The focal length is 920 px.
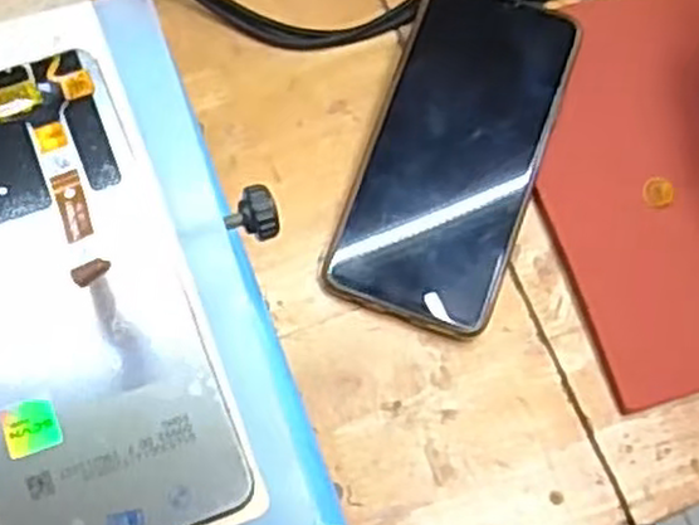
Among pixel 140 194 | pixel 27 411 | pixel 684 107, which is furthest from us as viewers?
pixel 684 107

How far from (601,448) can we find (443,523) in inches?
3.16

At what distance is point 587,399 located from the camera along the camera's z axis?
425 mm

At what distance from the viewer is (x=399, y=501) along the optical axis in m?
0.401

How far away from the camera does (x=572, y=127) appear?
17.74 inches

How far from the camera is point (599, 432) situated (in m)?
0.420

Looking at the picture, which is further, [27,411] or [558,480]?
[558,480]

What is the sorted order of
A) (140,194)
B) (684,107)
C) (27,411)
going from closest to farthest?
(27,411)
(140,194)
(684,107)

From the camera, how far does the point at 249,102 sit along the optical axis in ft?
1.491

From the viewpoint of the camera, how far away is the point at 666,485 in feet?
1.363

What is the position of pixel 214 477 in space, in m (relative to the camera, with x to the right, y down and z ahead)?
(-0.039, 0.063, 0.261)

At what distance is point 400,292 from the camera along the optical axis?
42.5 centimetres

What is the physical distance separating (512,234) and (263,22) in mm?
163

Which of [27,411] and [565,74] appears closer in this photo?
[27,411]

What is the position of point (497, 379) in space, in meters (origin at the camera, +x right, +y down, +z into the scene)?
(0.067, 0.054, 0.423)

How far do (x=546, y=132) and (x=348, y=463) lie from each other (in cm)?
18.1

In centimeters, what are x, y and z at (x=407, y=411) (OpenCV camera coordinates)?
(2.6, 6.8, 41.4)

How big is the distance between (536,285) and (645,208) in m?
0.063

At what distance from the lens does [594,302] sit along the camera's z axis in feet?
1.431

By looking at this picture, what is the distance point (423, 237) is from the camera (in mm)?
428

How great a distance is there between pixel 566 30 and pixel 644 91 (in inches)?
1.86

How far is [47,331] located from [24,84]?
7.9 centimetres

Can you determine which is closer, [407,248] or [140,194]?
[140,194]
